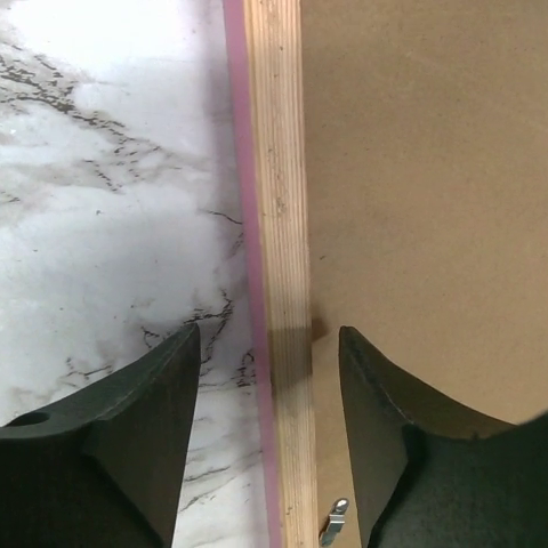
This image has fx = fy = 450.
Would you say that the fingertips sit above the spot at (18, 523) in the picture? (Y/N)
Y
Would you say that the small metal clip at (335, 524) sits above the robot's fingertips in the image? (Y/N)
N
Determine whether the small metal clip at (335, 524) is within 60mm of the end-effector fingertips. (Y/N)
N
